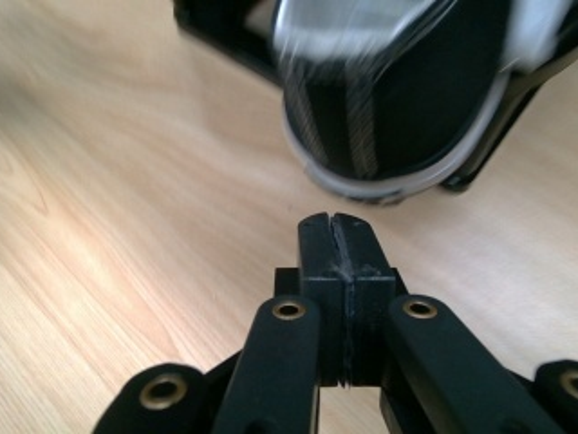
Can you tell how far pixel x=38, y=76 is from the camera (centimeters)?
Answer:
about 33.2 cm
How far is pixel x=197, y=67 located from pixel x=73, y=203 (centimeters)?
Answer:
about 14.0 cm
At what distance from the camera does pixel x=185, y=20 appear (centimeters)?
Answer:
about 32.0 cm
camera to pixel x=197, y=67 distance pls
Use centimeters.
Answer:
about 31.6 cm
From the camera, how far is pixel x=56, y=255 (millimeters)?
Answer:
about 264 mm
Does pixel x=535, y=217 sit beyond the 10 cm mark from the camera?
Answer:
yes
